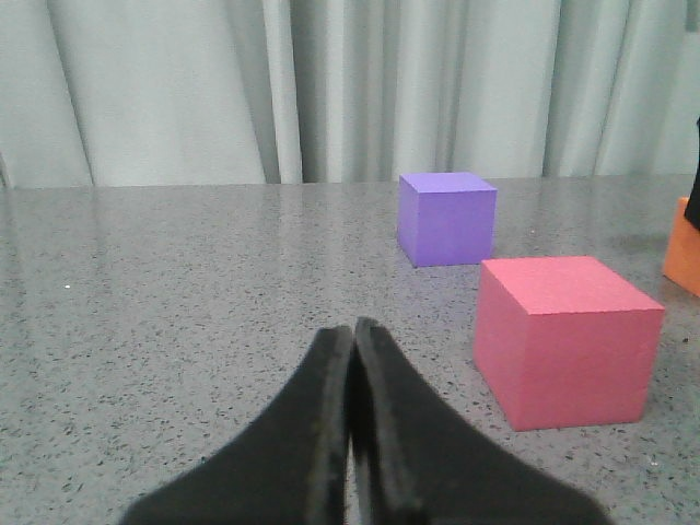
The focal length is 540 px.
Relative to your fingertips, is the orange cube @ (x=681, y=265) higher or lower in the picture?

Higher.

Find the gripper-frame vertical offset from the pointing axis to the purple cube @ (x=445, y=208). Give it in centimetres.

4.7 cm down.

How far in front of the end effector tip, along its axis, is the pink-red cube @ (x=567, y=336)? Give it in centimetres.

10.4 cm.

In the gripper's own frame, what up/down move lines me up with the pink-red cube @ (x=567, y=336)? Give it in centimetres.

4.8 cm down.

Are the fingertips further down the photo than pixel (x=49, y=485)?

Nope.

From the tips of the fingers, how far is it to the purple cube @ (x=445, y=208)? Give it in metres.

0.302 m.

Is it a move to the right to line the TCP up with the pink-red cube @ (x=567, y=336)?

Yep.

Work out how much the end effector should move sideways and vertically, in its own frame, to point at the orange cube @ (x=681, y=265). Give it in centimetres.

24.0 cm right, 8.1 cm down.

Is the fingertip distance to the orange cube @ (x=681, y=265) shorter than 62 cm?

Yep.

